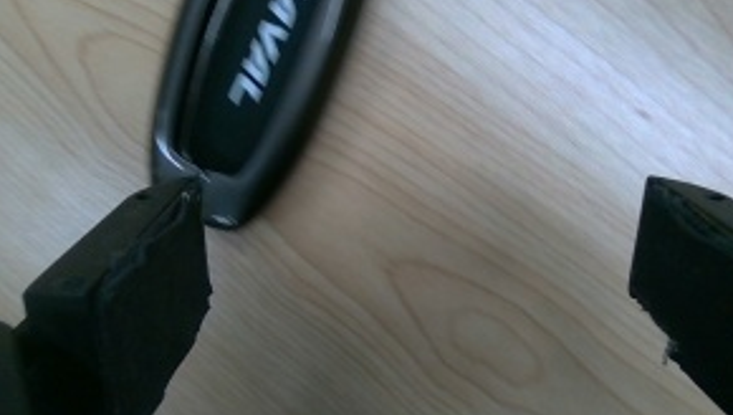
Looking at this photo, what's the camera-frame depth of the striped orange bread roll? can't see any striped orange bread roll
